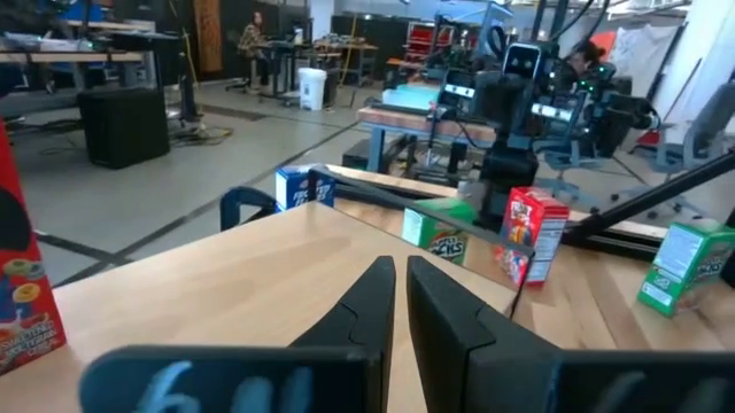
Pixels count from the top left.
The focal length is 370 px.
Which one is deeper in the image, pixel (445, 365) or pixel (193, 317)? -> Pixel (193, 317).
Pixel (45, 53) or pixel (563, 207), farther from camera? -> Pixel (45, 53).
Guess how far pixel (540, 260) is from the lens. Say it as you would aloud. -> Five hundred three millimetres.
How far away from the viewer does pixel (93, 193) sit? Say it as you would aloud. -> Two thousand four hundred seventy-five millimetres.
